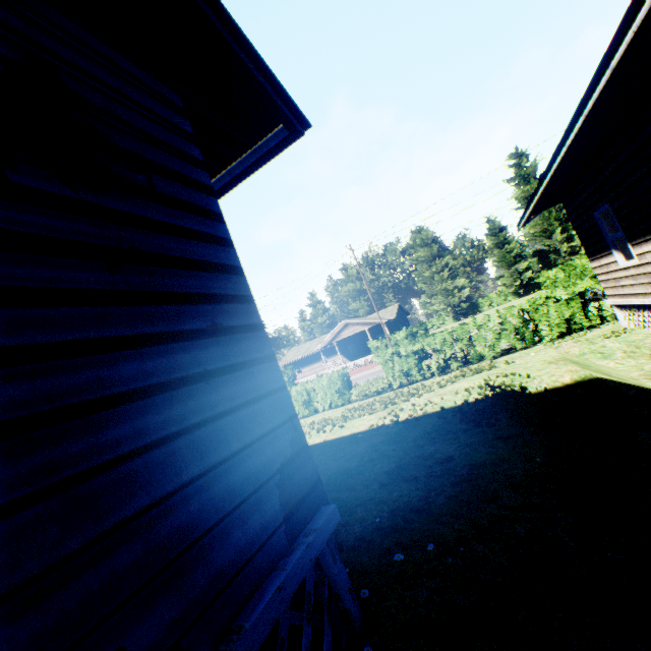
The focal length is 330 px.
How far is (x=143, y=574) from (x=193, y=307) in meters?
1.26

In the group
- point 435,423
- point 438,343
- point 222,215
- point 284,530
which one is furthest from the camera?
point 438,343

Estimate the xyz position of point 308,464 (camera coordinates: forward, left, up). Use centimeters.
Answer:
(230, 12, -98)

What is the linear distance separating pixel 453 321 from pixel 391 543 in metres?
73.8

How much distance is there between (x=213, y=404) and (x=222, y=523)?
575mm

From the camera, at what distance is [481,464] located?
3650 mm

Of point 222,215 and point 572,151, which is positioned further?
point 572,151

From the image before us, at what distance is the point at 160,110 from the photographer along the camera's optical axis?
93.7 inches

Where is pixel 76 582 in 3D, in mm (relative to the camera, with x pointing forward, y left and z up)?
(1050, 802, -828)

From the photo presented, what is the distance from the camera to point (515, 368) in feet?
24.1

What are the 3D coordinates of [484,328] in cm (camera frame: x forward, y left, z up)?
(1355, -663, -11)

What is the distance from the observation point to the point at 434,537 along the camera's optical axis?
8.98ft

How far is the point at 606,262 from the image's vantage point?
30.2 ft

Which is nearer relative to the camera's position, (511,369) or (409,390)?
(511,369)

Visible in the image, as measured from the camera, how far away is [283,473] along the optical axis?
6.70 ft

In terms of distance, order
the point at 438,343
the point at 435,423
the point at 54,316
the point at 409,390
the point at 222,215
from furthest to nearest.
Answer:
1. the point at 438,343
2. the point at 409,390
3. the point at 435,423
4. the point at 222,215
5. the point at 54,316

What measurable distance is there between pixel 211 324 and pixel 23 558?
1.26m

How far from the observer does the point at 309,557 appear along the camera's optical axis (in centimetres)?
181

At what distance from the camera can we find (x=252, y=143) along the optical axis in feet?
11.7

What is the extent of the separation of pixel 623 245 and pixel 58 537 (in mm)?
13655

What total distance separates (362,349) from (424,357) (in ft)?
110

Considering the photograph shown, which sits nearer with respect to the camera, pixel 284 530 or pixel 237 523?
pixel 237 523

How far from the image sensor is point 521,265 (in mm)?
62438
